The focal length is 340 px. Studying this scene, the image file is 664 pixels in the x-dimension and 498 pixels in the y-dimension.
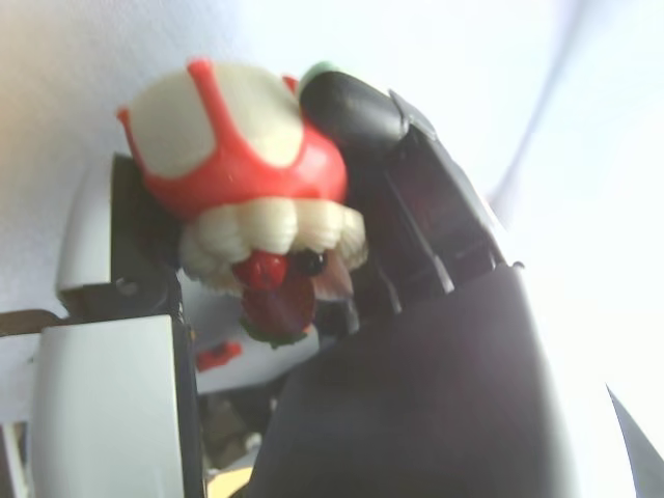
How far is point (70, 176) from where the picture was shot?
0.487 feet

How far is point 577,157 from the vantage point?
0.334m

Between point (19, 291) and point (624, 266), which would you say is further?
point (624, 266)

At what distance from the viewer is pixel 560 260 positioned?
45.3 centimetres

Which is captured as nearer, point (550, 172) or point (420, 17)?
point (420, 17)

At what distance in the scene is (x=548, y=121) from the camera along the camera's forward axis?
1.083 ft

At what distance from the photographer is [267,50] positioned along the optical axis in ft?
0.476

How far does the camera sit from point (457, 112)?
0.845 feet

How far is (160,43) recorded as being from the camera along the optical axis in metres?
0.122

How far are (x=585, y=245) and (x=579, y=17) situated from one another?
0.254 metres

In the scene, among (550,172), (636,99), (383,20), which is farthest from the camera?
(550,172)

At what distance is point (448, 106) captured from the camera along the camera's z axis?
0.246m

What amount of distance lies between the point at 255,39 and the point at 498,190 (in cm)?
38.6

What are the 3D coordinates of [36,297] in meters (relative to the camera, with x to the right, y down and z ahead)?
(-0.192, 0.020, 0.202)

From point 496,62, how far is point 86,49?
232 mm

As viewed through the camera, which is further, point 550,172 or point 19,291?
point 550,172

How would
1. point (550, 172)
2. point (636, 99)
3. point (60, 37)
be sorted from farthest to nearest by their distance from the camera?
point (550, 172) → point (636, 99) → point (60, 37)

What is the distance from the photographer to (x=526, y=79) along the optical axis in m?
0.268

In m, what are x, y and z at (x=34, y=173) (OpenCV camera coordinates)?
(-0.133, -0.038, 0.139)

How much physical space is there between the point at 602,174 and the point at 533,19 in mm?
182

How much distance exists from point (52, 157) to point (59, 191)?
0.067 feet

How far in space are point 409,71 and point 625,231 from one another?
30.2 centimetres

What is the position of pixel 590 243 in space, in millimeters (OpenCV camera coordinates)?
(274, -25, 396)
